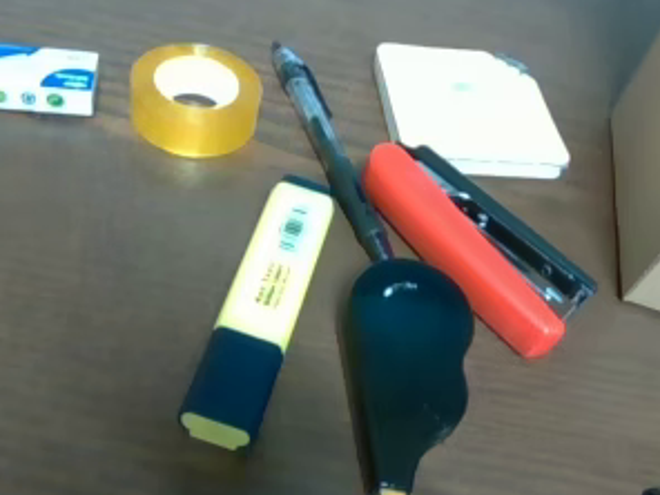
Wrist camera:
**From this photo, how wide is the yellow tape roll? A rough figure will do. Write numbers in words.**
fifty-two millimetres

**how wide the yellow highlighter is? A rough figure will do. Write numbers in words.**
twenty-four millimetres

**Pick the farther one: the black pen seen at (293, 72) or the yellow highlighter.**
the black pen

